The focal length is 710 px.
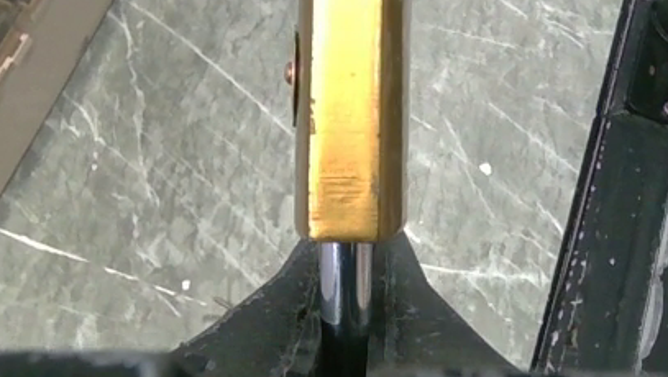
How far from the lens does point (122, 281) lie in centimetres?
53.6

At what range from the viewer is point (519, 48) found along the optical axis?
0.594 metres

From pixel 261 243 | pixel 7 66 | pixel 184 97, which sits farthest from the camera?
pixel 184 97

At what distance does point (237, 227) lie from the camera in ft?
1.794

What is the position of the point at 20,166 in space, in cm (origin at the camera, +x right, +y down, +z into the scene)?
(-24.1, -1.8, 56.9)

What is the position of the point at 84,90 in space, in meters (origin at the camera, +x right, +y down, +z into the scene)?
(-0.201, -0.080, 0.591)

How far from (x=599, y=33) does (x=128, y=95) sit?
0.403m

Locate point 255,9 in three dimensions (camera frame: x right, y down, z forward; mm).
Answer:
(-67, -156, 615)

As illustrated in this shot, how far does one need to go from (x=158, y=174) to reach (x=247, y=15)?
15.8 cm

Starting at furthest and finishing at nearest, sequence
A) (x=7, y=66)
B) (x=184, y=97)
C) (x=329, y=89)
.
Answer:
(x=184, y=97), (x=7, y=66), (x=329, y=89)

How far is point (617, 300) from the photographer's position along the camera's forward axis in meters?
0.515

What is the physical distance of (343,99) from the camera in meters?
0.082

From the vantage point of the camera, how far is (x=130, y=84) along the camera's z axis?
0.592 metres

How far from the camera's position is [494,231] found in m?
0.539

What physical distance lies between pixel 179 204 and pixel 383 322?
479 millimetres

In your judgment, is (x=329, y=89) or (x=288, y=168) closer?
(x=329, y=89)

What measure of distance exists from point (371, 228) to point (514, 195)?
486 mm

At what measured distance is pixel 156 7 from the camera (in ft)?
2.028

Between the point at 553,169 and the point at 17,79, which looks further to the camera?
the point at 553,169

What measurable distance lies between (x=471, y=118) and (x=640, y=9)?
0.626 feet

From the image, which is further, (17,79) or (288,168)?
(288,168)

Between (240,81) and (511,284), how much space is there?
27.2 centimetres

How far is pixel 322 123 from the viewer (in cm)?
8.2
